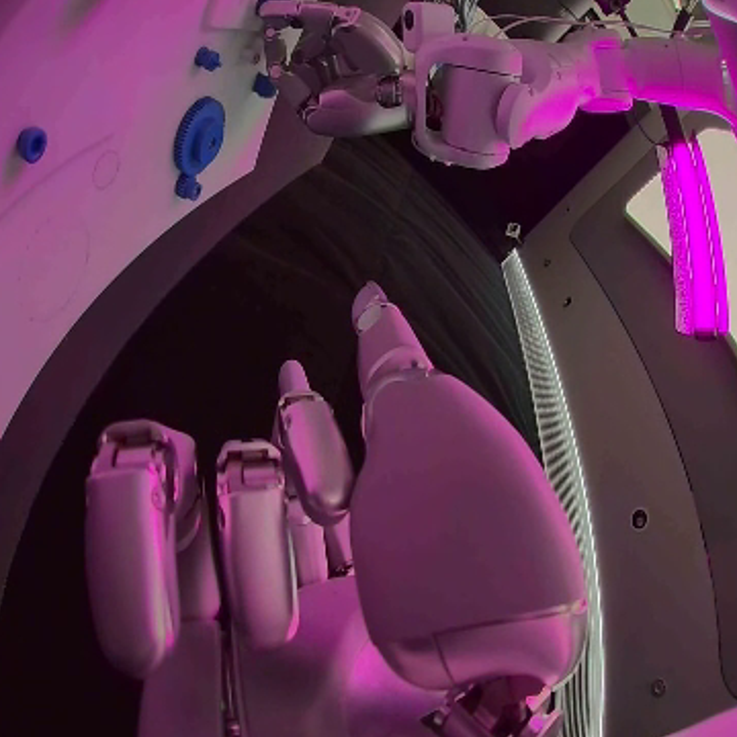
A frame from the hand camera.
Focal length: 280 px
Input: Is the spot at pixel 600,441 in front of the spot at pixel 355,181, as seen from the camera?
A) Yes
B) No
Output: A
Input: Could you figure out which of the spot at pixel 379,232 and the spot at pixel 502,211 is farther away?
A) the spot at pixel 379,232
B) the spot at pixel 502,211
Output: B
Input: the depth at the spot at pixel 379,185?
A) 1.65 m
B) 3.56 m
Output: A
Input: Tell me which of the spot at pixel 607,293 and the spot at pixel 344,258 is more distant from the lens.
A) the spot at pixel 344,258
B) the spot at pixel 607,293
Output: B
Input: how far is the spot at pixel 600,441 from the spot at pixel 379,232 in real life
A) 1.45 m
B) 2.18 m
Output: A
